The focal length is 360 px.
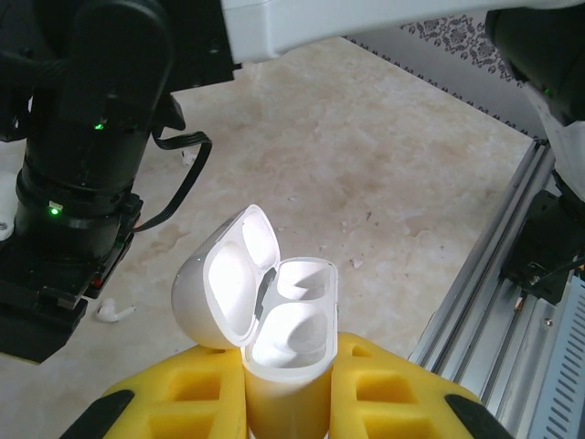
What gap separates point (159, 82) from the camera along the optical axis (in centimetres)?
13.4

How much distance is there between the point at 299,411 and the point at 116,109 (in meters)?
0.128

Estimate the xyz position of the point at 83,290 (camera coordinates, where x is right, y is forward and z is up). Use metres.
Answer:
(-0.120, 0.212, -0.040)

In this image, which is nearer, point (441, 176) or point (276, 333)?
point (276, 333)

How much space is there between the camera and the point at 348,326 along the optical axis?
1.213ft

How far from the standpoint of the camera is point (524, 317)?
410 mm

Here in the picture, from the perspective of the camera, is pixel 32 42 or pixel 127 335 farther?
pixel 127 335

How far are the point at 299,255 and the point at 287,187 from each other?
10.3 cm

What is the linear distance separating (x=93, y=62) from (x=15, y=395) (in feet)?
0.972

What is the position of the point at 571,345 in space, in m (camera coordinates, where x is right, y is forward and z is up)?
(0.318, 0.396, -0.137)

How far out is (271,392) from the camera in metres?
0.070

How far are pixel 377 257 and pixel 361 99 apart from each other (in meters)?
0.328

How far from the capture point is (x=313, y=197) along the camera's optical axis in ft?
1.545

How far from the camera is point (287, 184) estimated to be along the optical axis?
47.8 cm

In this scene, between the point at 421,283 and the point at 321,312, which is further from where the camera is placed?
the point at 421,283

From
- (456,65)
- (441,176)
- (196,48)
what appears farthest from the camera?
(456,65)

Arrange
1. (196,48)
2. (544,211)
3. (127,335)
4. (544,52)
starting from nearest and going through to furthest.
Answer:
(196,48), (544,52), (127,335), (544,211)

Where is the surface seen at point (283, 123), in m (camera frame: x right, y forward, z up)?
(-0.004, 0.554, 0.151)

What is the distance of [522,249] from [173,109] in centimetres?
46.6

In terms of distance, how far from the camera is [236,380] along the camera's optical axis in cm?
6.6

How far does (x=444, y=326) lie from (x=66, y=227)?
14.50 inches

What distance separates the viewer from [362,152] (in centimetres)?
54.3

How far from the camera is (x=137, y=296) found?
1.160ft
